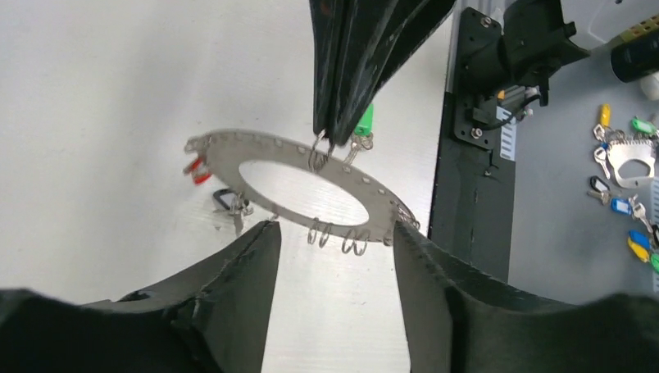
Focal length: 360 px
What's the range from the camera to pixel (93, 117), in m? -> 0.309 meters.
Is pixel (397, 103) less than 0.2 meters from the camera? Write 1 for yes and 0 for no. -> 0
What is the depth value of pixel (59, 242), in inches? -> 11.3 inches.
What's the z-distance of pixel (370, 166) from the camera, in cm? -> 40.2 centimeters.
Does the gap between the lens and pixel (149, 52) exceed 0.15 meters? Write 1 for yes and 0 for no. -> 1
